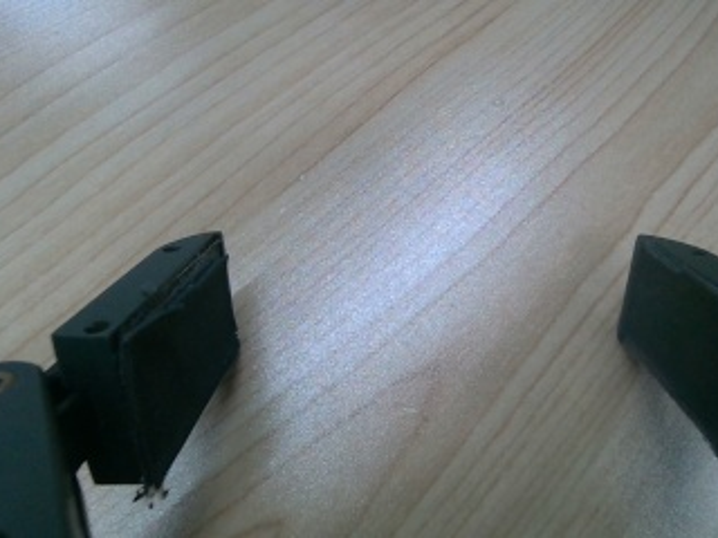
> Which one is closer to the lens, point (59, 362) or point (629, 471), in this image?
Point (59, 362).
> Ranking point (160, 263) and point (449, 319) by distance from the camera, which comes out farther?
Point (449, 319), I'd say.
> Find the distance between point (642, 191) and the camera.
About 4.5 in from the camera.
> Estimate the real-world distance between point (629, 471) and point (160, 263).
Roughly 3.6 in.
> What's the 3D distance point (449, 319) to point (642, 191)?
My estimate is 2.3 in.
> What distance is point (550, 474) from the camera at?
I'd estimate 3.5 in.
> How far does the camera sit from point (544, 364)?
Somewhere near 3.9 in.
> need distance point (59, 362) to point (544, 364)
Best guess: 3.3 in.
